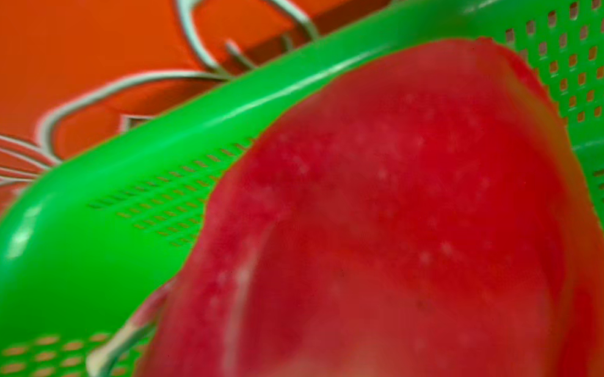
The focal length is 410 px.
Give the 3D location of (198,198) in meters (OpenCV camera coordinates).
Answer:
(-0.050, 0.005, 0.225)

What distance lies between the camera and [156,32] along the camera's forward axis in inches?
9.76

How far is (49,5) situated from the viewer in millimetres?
234

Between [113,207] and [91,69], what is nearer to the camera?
[113,207]

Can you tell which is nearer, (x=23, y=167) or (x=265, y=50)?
(x=265, y=50)

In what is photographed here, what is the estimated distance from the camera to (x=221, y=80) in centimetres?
28.2

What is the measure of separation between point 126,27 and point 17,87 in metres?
0.09

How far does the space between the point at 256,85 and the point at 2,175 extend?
0.31 meters

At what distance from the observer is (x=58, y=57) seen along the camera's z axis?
26.7 centimetres

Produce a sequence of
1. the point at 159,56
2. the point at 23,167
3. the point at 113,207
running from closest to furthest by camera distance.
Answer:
the point at 113,207, the point at 159,56, the point at 23,167

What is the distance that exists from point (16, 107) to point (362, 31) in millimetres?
256

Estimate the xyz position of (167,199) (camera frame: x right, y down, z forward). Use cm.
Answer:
(-6.5, 0.6, 22.5)

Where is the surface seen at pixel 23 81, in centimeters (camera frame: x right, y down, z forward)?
(-16.0, -5.9, 28.6)

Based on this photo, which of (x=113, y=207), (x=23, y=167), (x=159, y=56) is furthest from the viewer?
(x=23, y=167)

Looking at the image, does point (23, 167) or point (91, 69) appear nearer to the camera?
point (91, 69)

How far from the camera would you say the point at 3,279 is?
23.1cm

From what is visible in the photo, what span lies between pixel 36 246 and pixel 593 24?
269 mm

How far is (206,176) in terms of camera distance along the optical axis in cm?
20.8

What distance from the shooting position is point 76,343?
247 millimetres

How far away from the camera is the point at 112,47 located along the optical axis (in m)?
0.26

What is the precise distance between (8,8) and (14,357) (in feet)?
0.52

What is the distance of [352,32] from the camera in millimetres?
151
